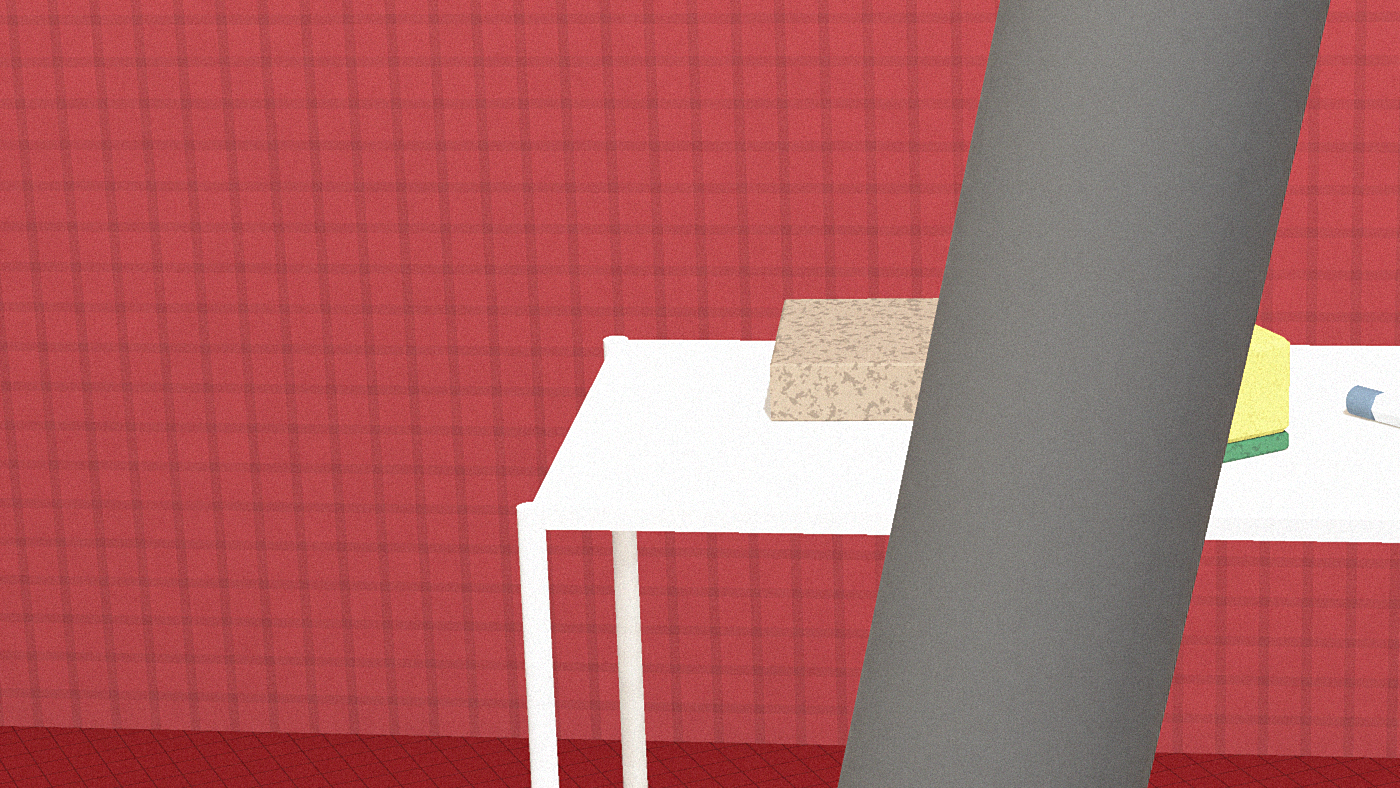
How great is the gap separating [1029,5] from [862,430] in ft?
2.48

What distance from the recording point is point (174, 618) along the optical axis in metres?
3.52

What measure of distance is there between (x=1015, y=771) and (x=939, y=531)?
0.120 ft

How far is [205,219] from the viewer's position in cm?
340.0

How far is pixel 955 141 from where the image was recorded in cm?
328.8

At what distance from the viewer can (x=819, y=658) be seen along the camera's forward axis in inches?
135.91

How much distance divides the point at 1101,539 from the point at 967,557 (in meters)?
0.02

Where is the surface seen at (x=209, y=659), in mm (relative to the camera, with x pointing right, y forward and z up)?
(-429, 3532, -232)

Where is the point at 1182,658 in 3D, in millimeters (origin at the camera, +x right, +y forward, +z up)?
(407, 3406, -223)

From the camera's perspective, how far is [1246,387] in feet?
4.15

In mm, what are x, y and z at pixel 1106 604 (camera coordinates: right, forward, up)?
(58, 576, -30)

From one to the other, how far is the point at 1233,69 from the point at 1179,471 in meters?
0.06

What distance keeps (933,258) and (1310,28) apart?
276.8cm

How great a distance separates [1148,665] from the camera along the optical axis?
1.919 feet

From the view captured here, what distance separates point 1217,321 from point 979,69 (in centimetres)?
271.6

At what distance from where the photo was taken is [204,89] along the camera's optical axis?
3.36 metres

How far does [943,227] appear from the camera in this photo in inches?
130.44

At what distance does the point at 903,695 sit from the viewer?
0.59m
